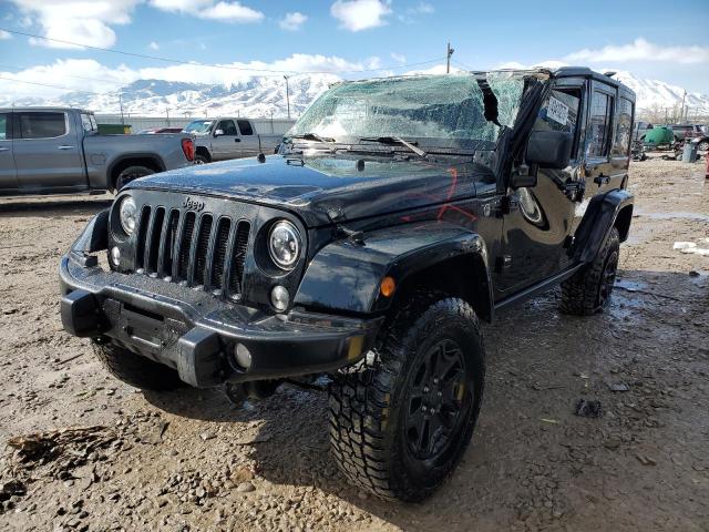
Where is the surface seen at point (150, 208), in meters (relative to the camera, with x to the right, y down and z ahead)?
(-0.97, -0.27, 2.58)

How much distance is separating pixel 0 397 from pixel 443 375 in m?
2.72

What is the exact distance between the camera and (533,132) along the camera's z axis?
9.90ft

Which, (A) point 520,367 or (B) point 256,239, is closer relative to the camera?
(B) point 256,239

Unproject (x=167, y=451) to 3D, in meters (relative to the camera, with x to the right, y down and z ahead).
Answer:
(-0.96, 0.96, 2.80)

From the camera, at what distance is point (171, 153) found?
34.0 feet

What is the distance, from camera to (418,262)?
2137 mm

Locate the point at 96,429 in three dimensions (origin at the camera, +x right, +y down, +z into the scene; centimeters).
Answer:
(-141, 90, 298)

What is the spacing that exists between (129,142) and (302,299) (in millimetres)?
9310

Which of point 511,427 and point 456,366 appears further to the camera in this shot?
point 511,427

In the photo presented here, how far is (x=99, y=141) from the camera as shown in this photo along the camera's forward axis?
9.95m

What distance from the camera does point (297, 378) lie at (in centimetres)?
257

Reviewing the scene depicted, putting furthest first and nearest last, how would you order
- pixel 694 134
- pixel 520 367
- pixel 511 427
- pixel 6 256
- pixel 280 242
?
pixel 694 134
pixel 6 256
pixel 520 367
pixel 511 427
pixel 280 242

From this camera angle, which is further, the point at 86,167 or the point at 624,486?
the point at 86,167

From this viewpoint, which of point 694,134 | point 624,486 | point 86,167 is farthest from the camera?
point 694,134

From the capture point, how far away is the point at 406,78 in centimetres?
362

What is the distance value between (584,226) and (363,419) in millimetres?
2931

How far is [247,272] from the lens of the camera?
2168 millimetres

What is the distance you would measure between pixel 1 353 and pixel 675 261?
23.1 feet

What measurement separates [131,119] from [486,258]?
4475cm

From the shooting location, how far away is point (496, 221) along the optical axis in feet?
9.91

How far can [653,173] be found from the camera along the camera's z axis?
18453 millimetres

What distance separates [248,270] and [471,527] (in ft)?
4.68
